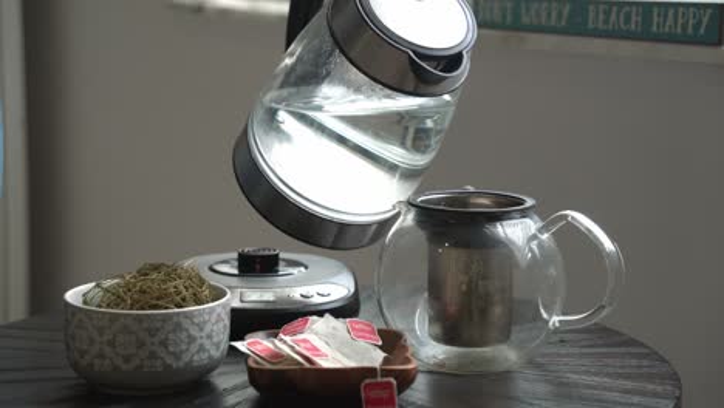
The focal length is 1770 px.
pixel (683, 84) distance from viewpoint (m): 1.66
the glass teapot at (481, 278) distance from viewpoint (m): 1.30
the patterned ceramic bowl at (146, 343) distance from viewpoint (m): 1.23
the wooden tray at (333, 376) distance from viewpoint (m): 1.21
the tea bag at (345, 342) distance from viewpoint (m): 1.27
pixel (497, 81) distance from viewpoint (m): 1.80
estimated depth of pixel (437, 339) (m): 1.31
depth reading for pixel (467, 329) (m): 1.30
